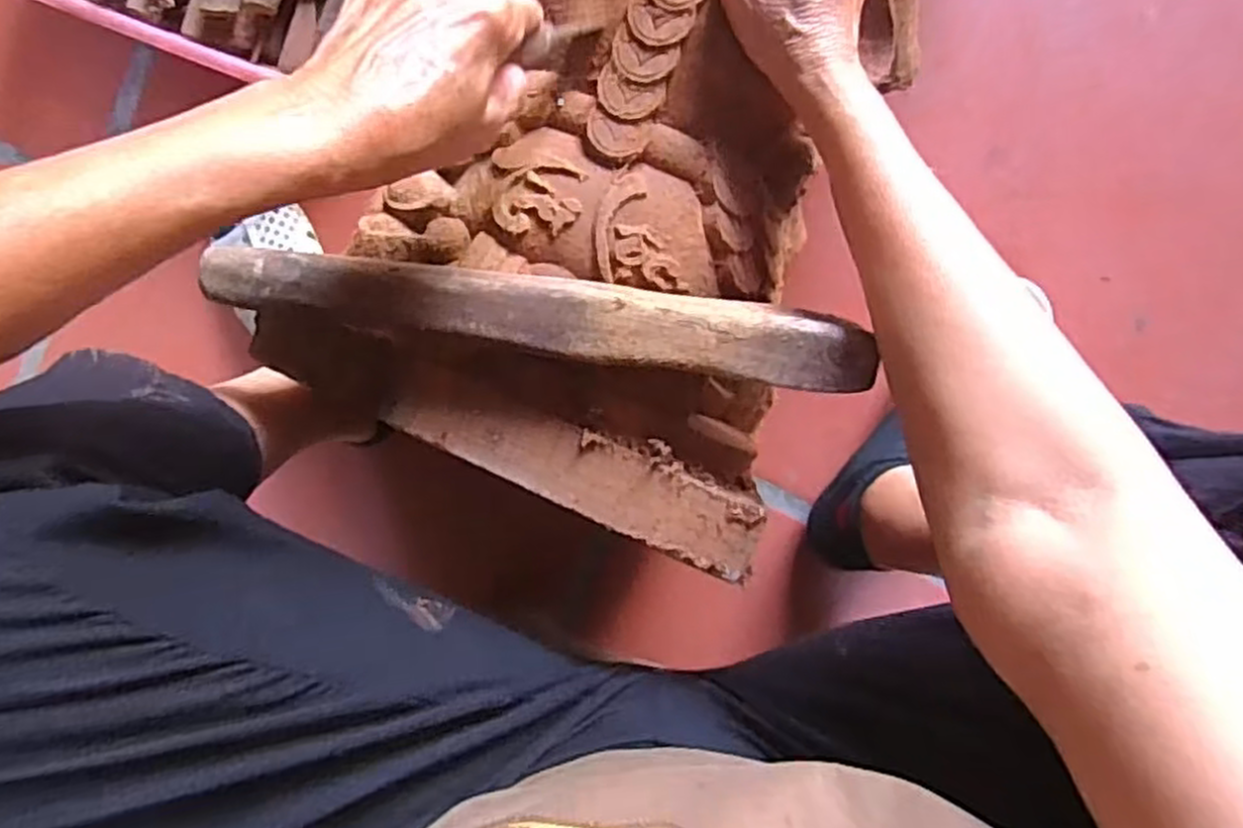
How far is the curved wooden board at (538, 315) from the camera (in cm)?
38.1
